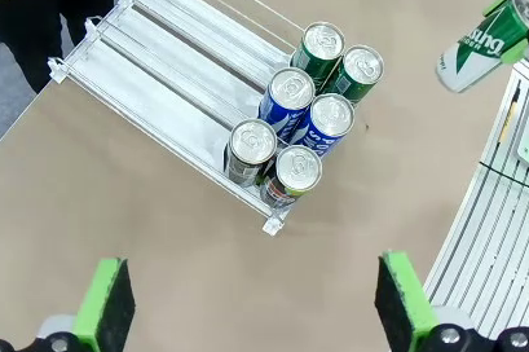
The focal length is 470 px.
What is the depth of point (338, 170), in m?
0.64
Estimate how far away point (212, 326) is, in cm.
54.0
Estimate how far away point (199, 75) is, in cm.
64.9
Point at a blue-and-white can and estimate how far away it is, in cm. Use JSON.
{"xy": [289, 95], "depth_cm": 50.8}
